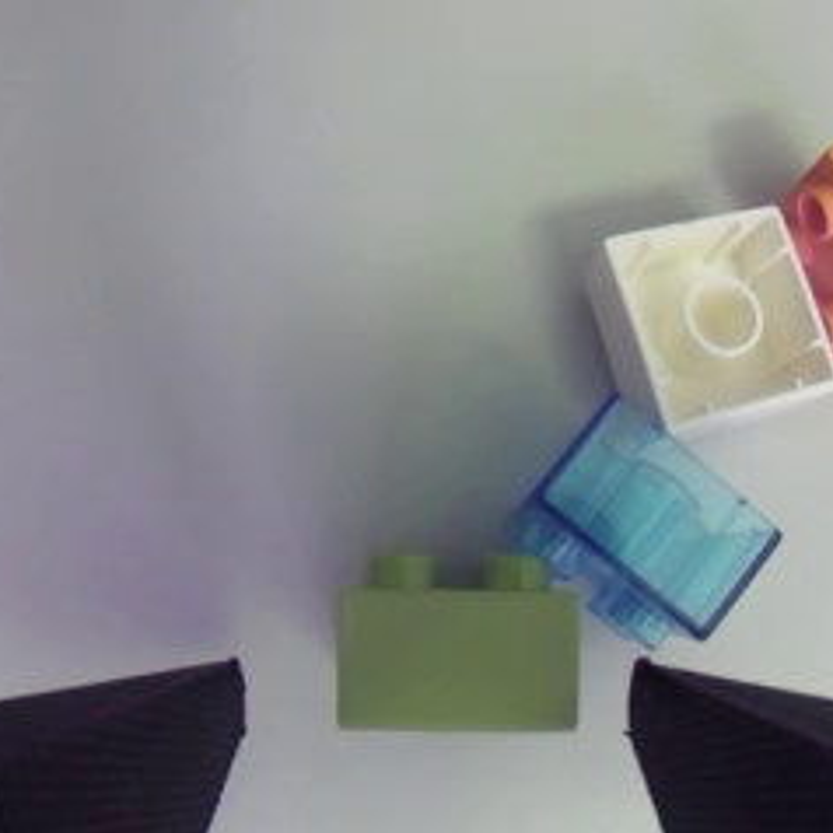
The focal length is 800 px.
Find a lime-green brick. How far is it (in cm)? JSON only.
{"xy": [460, 656], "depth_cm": 10.1}
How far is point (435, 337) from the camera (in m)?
0.138
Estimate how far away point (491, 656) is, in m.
0.101
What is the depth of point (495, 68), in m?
0.144
